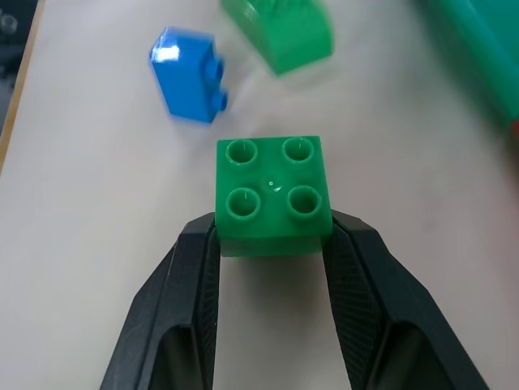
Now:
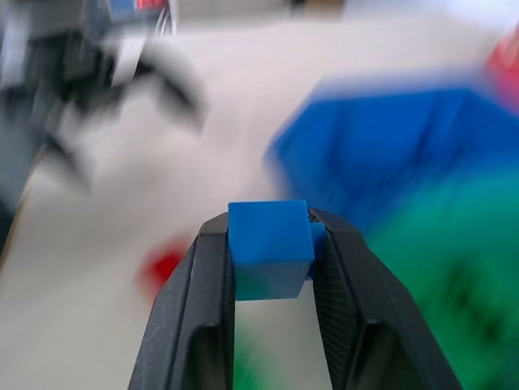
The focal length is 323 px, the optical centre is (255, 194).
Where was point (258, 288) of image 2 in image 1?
on the gripper
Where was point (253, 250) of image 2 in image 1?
moved
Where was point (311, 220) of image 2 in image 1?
on the gripper
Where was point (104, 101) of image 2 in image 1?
out of view
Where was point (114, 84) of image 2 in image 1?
out of view
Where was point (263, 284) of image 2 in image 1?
on the gripper
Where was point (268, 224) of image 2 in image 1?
moved
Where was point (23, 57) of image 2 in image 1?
out of view
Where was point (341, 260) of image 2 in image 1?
on the gripper
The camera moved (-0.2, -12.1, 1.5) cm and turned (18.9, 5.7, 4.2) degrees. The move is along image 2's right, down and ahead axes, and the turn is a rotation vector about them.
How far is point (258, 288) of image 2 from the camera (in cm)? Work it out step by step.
In image 1: it moves with the camera, so can't triangulate
Estimated depth ≈ 8.8 cm
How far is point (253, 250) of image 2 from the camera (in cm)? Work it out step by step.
In image 1: it moved, so can't triangulate
Estimated depth ≈ 7.5 cm
